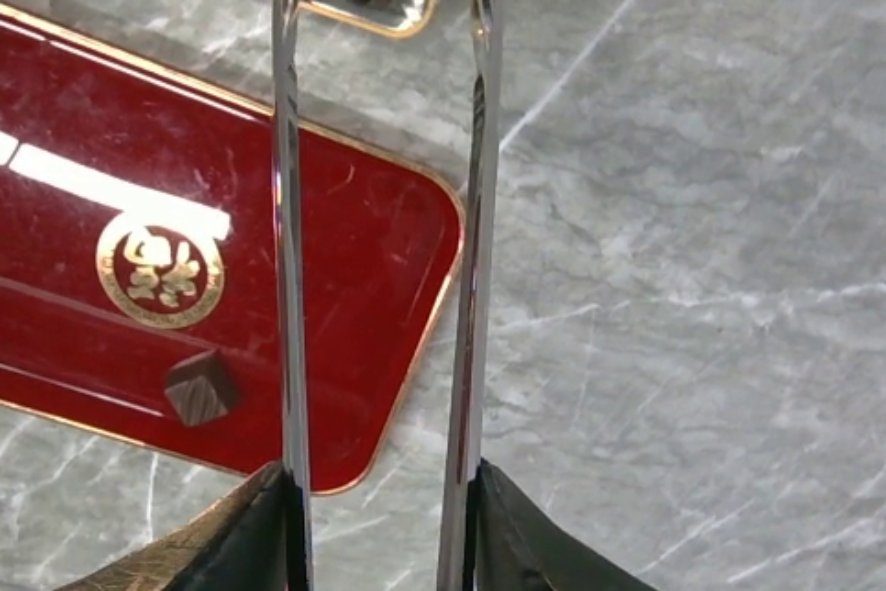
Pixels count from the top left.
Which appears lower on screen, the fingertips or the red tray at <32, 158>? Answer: the fingertips
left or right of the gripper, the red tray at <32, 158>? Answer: left
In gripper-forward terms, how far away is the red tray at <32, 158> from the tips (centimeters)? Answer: 18.1 cm
